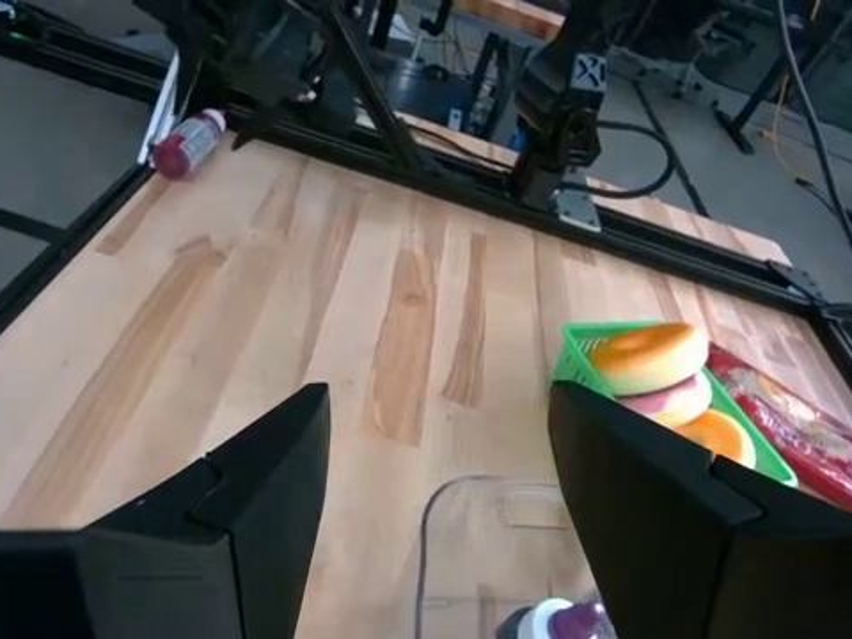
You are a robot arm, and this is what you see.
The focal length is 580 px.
Using the camera axes x forward, y left, z up, what are the x, y, z coordinates of the doughnut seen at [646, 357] in cm? (39.8, -17.2, -3.0)
In cm, what is the displacement from the camera's optical center to the bottle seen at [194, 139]? Use the axes x forward, y left, z up. (52.0, 18.4, 15.8)
